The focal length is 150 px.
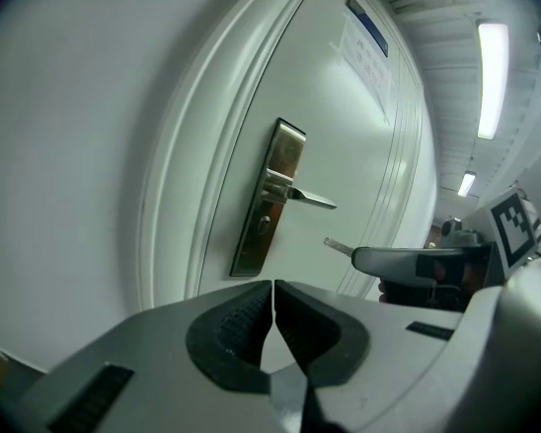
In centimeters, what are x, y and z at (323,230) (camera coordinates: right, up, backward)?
(14.2, -3.9, -38.8)

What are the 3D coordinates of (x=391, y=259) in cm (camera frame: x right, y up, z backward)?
(11.1, -4.1, -11.3)

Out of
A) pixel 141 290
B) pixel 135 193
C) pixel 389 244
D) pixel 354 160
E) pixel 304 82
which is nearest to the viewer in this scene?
pixel 135 193

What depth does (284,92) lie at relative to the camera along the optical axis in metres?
0.228

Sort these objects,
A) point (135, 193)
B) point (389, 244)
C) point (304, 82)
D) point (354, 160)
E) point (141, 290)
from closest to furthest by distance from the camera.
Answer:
point (135, 193) < point (141, 290) < point (304, 82) < point (354, 160) < point (389, 244)

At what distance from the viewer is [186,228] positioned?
22.1 centimetres

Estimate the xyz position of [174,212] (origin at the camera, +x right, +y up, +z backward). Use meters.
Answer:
(-0.144, 0.006, -0.199)

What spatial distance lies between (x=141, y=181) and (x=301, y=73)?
0.349 metres

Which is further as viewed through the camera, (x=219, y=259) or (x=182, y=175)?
(x=219, y=259)

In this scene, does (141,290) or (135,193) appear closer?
(135,193)

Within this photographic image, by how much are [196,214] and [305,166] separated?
23.2cm

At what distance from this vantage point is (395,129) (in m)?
0.454

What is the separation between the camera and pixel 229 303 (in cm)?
7.2

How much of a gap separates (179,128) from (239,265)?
0.845ft

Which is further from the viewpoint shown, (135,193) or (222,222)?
(222,222)

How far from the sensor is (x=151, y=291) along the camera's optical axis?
0.205 meters

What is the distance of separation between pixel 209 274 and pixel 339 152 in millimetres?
405

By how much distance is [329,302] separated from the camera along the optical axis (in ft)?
0.232

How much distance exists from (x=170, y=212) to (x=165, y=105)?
148mm

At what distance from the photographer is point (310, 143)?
11.40 inches

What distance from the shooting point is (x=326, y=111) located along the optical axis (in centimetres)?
28.2

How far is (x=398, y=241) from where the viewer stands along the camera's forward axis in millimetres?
754

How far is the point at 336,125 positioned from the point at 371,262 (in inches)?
12.81
